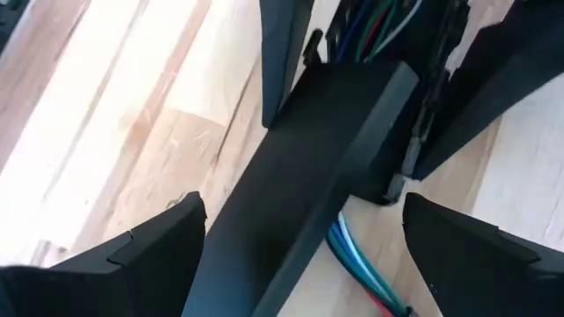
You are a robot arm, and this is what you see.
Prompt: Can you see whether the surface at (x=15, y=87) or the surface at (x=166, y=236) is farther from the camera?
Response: surface at (x=15, y=87)

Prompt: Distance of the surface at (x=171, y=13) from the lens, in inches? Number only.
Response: 7.0

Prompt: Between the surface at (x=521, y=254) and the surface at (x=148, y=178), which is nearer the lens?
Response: surface at (x=521, y=254)

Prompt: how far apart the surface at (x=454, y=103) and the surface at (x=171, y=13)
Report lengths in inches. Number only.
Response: 6.6

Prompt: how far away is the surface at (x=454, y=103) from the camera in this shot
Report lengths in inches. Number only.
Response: 3.9

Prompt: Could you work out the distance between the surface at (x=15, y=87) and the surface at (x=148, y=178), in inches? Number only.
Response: 4.3

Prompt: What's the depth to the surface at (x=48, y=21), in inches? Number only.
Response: 7.3

